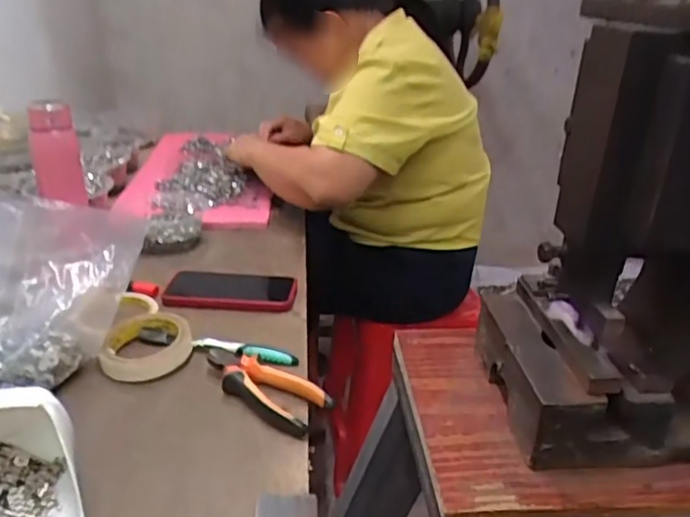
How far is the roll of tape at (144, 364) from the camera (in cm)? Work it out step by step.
Edges: (101, 348), (193, 348)
Physical size parallel to the image plane: about 10.2 cm
Size in the image = 193 - 101 = 92 px
Focal length: about 610 px
Distance = focal length * physical size / size in the image = 610 * 10.2 / 92 = 67.6 cm
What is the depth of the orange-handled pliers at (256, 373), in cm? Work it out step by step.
Edges: (217, 348), (321, 407)
Physical size parallel to the image plane: about 12.2 cm
Size in the image = sqrt((321 - 217)^2 + (407 - 348)^2) = 120 px
Distance = focal length * physical size / size in the image = 610 * 12.2 / 120 = 62.0 cm
